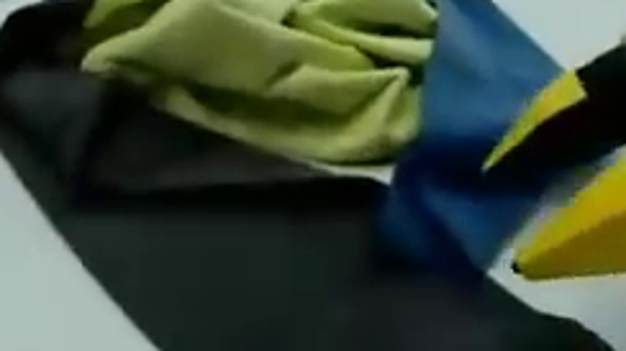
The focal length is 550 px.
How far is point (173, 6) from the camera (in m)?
0.217
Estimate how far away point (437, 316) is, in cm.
15.9
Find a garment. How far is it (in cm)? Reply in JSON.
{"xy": [296, 57], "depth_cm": 21.5}
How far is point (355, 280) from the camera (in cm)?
16.9
